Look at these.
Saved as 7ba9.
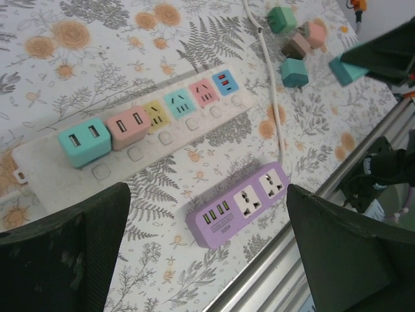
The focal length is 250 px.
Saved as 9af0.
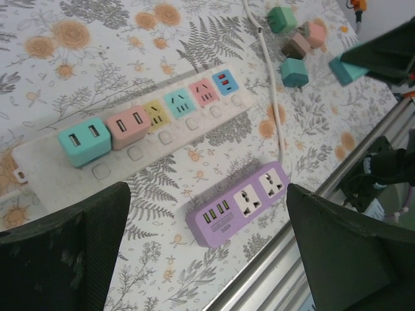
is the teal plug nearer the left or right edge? right
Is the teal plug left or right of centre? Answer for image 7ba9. right
